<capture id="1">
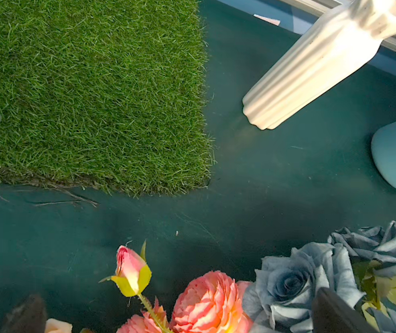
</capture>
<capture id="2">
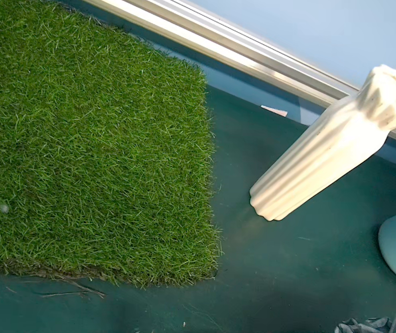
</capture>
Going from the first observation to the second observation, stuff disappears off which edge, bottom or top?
Bottom
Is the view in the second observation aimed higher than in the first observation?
Yes
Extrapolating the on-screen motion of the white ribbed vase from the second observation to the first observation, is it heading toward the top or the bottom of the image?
The top
